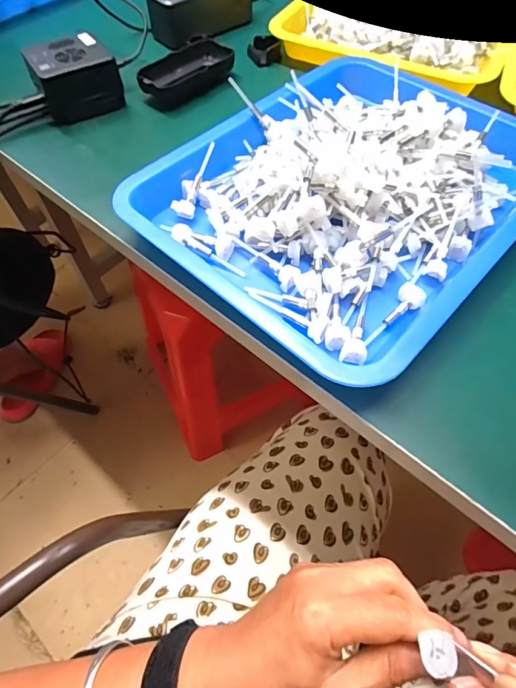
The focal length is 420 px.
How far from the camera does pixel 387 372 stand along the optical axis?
25.2cm

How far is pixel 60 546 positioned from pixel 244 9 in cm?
64.5

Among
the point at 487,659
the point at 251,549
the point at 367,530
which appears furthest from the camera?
the point at 367,530

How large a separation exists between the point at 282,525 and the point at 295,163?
0.35m

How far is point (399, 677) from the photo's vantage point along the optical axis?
0.22 meters

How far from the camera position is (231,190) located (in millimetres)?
358

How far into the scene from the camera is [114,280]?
1244 mm

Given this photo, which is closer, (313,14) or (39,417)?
(313,14)

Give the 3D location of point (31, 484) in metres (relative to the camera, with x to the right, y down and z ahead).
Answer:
(-0.533, 0.331, 0.997)

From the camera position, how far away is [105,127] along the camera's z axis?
439 mm

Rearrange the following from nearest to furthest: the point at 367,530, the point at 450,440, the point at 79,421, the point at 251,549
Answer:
1. the point at 450,440
2. the point at 251,549
3. the point at 367,530
4. the point at 79,421

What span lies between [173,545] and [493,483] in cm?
33.2

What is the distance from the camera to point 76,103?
43.3cm

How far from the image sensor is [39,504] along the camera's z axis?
3.189 ft

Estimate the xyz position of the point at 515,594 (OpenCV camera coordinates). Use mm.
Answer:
(293, 285, 483)

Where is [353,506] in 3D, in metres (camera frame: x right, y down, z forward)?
(0.108, 0.182, 0.476)

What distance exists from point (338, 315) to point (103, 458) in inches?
34.85

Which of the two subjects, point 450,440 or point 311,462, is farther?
point 311,462

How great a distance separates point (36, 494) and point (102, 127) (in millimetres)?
867

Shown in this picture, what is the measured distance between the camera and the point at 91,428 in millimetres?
1056

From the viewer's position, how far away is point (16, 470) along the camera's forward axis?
1013 millimetres

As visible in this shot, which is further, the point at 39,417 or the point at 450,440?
the point at 39,417

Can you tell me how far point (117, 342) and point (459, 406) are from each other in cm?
105.1
